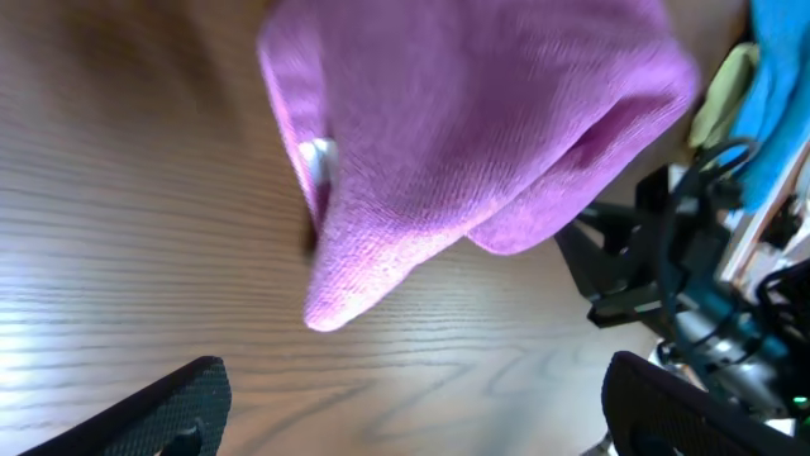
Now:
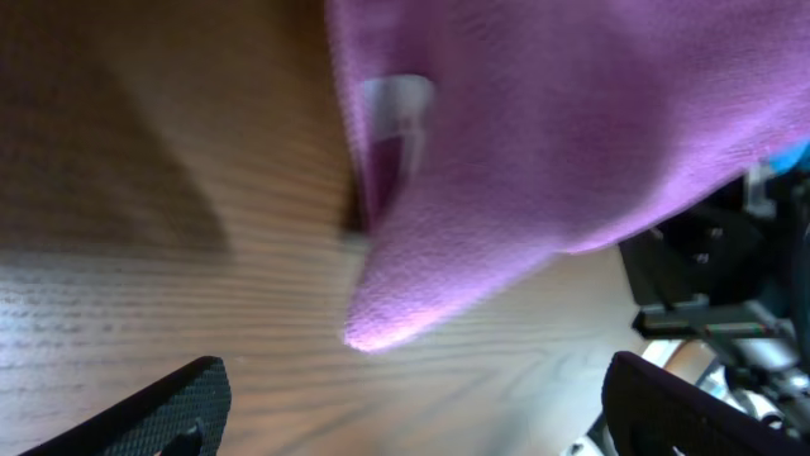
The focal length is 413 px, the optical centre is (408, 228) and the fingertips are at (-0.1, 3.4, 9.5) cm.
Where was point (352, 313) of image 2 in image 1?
[305, 302]
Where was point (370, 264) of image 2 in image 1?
[312, 267]
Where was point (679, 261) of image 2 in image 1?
[603, 255]
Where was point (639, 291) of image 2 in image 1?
[583, 286]
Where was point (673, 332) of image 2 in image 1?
[617, 318]
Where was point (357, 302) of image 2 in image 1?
[308, 295]
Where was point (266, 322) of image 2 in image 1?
[254, 317]
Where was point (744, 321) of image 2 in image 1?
[652, 299]
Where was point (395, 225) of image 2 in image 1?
[325, 239]
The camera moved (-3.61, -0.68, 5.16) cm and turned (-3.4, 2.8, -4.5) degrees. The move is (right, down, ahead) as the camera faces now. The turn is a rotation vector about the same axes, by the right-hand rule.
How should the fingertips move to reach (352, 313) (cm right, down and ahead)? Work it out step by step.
Same point in image 1: (305, 302)
Lens distortion: small
Corrected for the turn = (305, 302) rotated by (3.4, -2.8, 4.5) degrees = (280, 269)
Parallax in x = 280 - 352 = -72 px
Pixels from centre = 280 - 408 = -128 px
Depth = (focal length * move right - pixels from centre * move ahead) / parallax = (413 * (-3.61) - (-128) * 5.16) / (-72) = (-1490.93 - (-660.48)) / (-72) = -830.45 / (-72) = 11.5 cm
Right of the camera = (x - centre x) * depth / focal length = (352 - 408) * 11.5 / 413 = -1.6 cm
Down from the camera = (y - centre y) * depth / focal length = (313 - 228) * 11.5 / 413 = 2.4 cm
From the fingertips = (right, down, depth) - fingertips = (-1.6, 2.4, 11.5) - (-0.1, 3.4, 9.5) = (-1.5, -1.0, 2.0) cm
If I closed now, would that point be between the fingertips? no
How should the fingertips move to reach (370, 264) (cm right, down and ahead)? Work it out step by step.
Same point in image 1: (312, 267)
Lens distortion: small
Corrected for the turn = (312, 267) rotated by (3.4, -2.8, 4.5) degrees = (289, 234)
Parallax in x = 289 - 370 = -81 px
Pixels from centre = 289 - 408 = -119 px
Depth = (focal length * move right - pixels from centre * move ahead) / parallax = (413 * (-3.61) - (-119) * 5.16) / (-81) = (-1490.93 - (-614.04)) / (-81) = -876.89 / (-81) = 10.8 cm
Right of the camera = (x - centre x) * depth / focal length = (370 - 408) * 10.8 / 413 = -1.0 cm
Down from the camera = (y - centre y) * depth / focal length = (264 - 228) * 10.8 / 413 = 0.9 cm
From the fingertips = (right, down, depth) - fingertips = (-1.0, 0.9, 10.8) - (-0.1, 3.4, 9.5) = (-0.9, -2.5, 1.3) cm
If I closed now, would that point be between the fingertips? no
